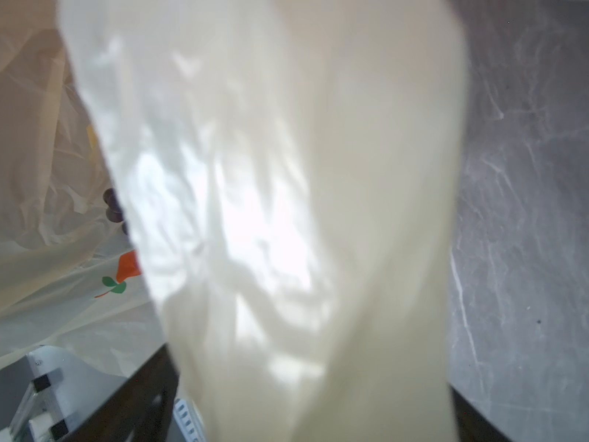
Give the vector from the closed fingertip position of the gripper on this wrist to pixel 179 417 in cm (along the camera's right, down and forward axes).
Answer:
(-16.3, 21.5, 26.4)

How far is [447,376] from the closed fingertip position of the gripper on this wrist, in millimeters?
177

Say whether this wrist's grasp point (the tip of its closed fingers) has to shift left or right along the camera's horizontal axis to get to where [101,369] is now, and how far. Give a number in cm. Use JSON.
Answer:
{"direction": "left", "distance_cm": 12.7}

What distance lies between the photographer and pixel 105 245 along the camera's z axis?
25.2cm

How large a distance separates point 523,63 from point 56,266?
0.384 metres

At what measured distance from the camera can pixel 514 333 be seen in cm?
18.2

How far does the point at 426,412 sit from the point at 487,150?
17.0cm

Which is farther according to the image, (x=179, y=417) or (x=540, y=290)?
(x=179, y=417)

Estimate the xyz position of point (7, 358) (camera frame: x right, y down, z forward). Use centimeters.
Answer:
(-20.0, 9.0, 17.1)

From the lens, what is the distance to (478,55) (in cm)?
17.6

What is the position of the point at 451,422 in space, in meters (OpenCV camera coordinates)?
(0.042, 0.050, 0.069)

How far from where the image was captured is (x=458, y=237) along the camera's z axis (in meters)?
0.191

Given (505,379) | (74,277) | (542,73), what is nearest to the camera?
(542,73)

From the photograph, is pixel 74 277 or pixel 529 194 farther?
pixel 74 277

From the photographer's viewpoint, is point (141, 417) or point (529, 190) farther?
point (529, 190)

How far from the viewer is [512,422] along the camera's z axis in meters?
0.188

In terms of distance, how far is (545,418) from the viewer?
179 mm

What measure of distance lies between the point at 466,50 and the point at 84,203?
14.34 inches

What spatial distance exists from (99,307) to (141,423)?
17.4 cm

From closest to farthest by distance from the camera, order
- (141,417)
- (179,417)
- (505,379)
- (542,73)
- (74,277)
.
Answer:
(141,417)
(542,73)
(505,379)
(74,277)
(179,417)

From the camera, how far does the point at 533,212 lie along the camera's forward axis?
17.1 centimetres

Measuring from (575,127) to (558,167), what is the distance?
24 mm

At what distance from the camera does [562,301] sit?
0.556 ft

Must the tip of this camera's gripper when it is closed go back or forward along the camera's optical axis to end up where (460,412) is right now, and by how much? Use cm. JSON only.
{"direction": "back", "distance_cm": 2.9}

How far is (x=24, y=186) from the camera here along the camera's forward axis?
0.207 meters

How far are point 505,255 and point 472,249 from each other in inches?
0.78

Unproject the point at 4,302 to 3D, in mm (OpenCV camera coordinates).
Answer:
(-210, 55, 176)
